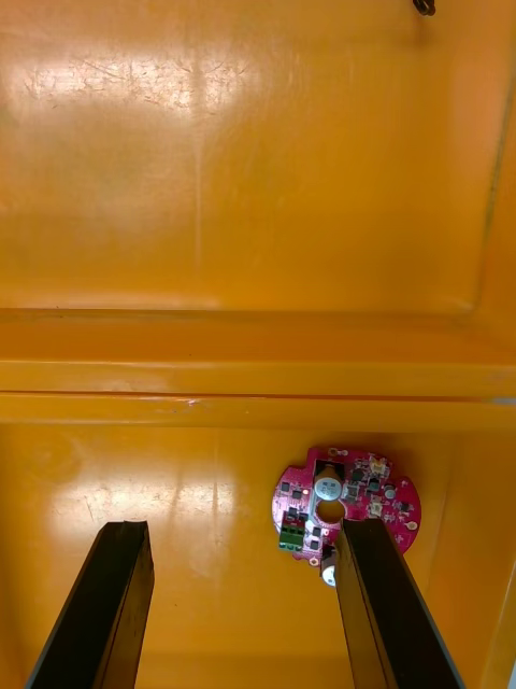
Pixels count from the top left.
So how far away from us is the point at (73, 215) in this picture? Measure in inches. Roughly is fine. 9 inches
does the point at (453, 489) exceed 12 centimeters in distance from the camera yep
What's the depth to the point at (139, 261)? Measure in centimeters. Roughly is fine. 23 centimeters
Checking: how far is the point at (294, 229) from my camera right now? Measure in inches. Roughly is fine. 9 inches
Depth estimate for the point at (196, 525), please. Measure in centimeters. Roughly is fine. 28 centimeters
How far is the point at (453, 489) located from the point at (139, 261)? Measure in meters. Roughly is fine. 0.23 meters
